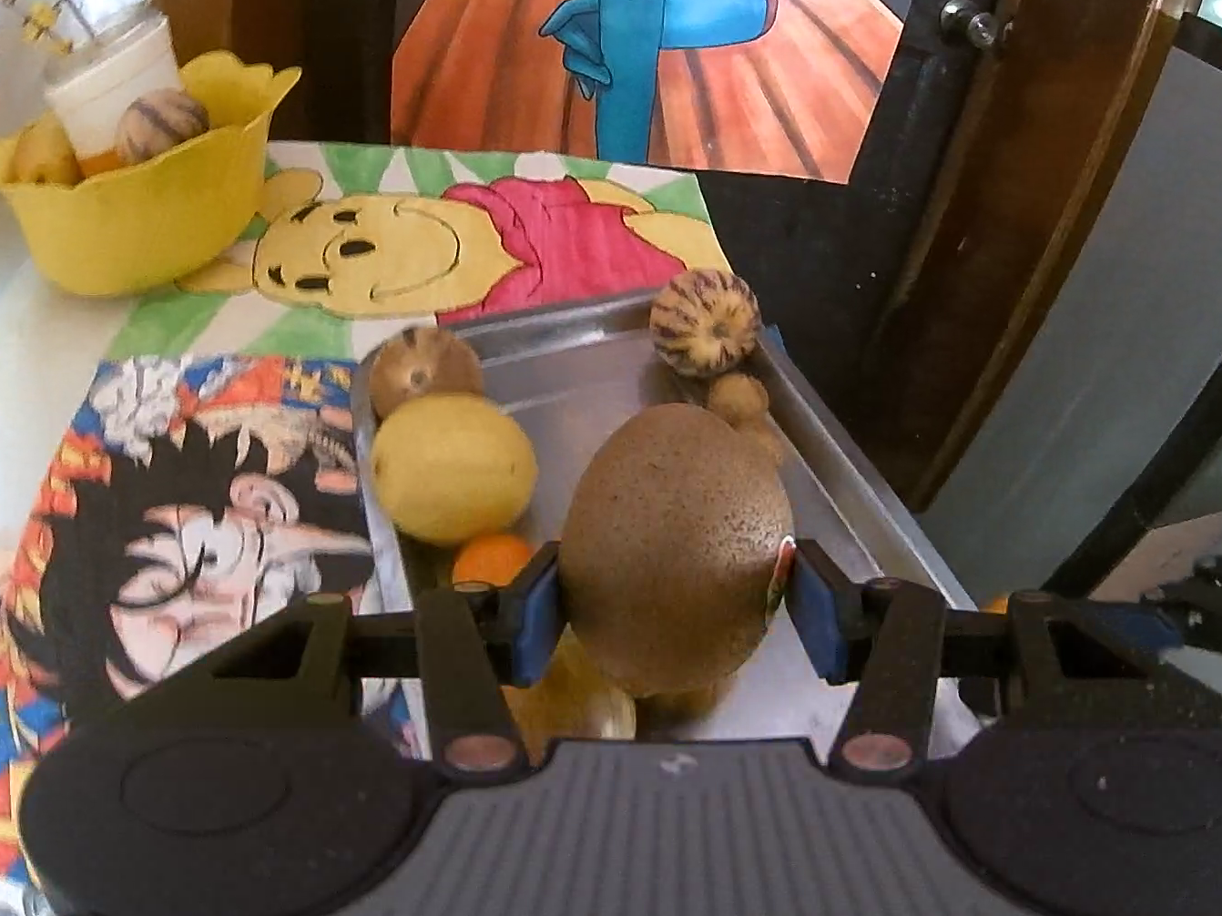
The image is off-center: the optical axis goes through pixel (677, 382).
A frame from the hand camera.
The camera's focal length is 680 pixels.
1. What are the coordinates, in centimetres, of the brown kiwi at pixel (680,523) in a camera-centered frame with axes x right, y down, z forward?
(0.1, 2.5, 12.8)
